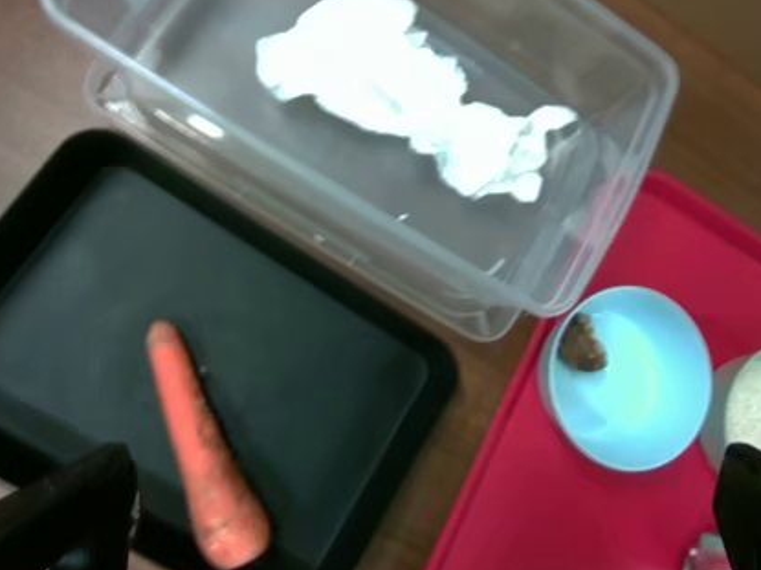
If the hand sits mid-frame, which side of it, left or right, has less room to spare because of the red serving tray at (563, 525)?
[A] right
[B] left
[A]
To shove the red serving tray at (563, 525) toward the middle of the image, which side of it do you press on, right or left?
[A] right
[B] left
[A]
